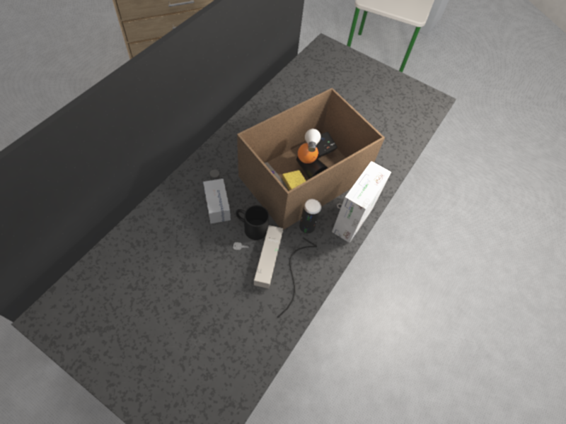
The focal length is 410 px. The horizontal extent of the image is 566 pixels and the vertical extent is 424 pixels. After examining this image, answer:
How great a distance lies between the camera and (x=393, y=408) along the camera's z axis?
174.5cm

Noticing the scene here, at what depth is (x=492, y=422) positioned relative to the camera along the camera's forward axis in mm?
1744

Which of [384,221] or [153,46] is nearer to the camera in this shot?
[153,46]

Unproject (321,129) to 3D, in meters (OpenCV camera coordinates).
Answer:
(0.145, -0.310, 1.540)

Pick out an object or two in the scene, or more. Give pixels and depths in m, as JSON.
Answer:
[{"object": "bulb", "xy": [312, 139], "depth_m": 1.318}, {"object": "box", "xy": [216, 201], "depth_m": 1.298}]

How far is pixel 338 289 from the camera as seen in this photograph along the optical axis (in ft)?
6.564

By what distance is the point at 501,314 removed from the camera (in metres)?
1.996

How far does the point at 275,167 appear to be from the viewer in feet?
4.800

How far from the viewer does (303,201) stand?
1.265m

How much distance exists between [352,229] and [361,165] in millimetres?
224

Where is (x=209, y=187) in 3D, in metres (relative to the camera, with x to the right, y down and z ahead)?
(-0.236, -0.079, 1.321)

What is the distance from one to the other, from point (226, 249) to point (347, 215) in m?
0.391

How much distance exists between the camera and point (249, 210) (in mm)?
1276

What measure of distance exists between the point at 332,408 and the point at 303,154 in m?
1.095

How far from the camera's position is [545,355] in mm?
1909

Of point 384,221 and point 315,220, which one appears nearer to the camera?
point 315,220

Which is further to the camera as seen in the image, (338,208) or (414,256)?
(414,256)

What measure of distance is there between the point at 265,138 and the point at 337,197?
0.320 meters
